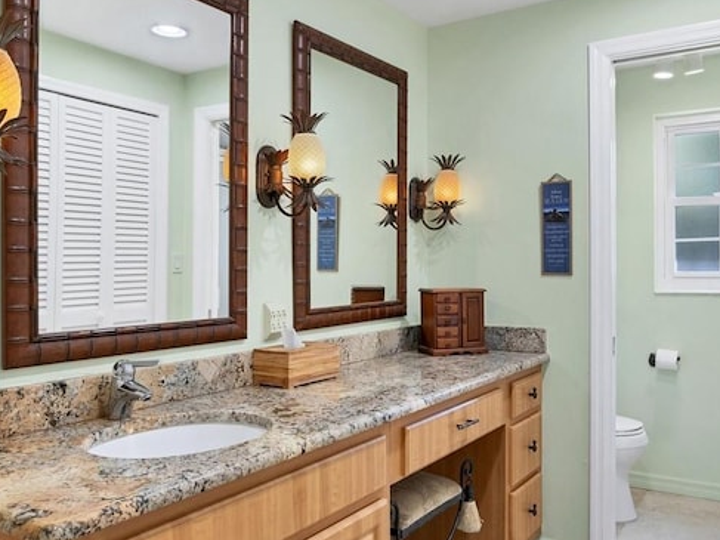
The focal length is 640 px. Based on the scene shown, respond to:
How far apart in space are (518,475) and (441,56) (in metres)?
1.94

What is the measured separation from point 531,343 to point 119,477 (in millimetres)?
2038

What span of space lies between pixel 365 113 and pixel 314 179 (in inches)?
24.4

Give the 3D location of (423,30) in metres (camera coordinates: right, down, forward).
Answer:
(0.31, -1.16, 3.10)

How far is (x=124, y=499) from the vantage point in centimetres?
104

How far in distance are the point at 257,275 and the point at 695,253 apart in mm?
2646

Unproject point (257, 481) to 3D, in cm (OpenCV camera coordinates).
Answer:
(-21, 43, 132)

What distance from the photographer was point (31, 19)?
1509 mm

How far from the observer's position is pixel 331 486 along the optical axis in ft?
4.99

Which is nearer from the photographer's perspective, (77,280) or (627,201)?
(77,280)

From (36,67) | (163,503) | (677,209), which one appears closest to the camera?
(163,503)

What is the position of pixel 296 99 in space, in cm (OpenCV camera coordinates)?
(-23, -61, 231)

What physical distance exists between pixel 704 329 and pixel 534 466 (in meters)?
1.46

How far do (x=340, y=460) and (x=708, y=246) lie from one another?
2881 millimetres

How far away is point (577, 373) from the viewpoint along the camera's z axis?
107 inches

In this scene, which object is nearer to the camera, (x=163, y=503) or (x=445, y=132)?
(x=163, y=503)

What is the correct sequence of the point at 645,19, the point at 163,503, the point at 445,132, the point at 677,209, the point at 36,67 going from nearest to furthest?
the point at 163,503, the point at 36,67, the point at 645,19, the point at 445,132, the point at 677,209

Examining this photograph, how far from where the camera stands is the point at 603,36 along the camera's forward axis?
8.72 ft

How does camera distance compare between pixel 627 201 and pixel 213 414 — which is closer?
pixel 213 414

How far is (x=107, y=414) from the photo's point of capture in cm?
162

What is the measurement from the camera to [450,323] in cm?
275

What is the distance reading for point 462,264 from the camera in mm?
3031

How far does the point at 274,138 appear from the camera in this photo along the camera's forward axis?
7.30 feet
